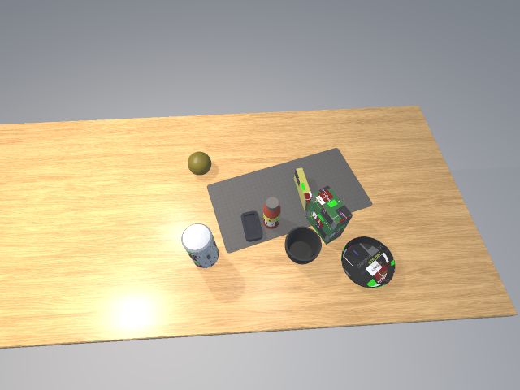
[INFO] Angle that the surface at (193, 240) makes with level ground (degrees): 0°
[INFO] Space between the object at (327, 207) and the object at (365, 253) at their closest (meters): 0.026 m
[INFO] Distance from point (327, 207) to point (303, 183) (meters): 0.139 m
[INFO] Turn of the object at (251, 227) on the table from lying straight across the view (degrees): 77°
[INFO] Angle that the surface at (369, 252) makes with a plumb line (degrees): 90°
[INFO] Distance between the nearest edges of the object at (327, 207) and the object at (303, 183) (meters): 0.009 m
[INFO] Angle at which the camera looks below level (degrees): 60°
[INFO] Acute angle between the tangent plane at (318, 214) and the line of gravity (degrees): 0°
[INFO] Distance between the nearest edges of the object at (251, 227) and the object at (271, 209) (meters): 0.008 m
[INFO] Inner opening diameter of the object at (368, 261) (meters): 0.122 m
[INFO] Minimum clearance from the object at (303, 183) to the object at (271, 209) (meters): 0.073 m
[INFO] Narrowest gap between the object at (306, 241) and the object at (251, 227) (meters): 0.064 m
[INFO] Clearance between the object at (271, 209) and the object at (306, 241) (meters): 0.046 m
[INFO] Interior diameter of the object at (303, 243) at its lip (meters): 0.076 m
